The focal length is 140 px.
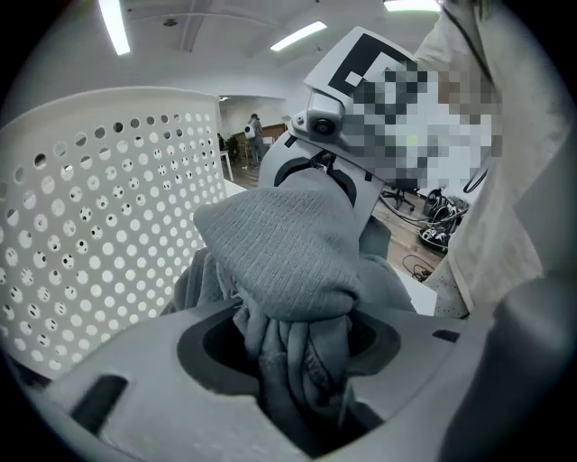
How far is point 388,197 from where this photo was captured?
2064 mm

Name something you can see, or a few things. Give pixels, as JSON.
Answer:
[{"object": "basket wall", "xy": [100, 217]}]
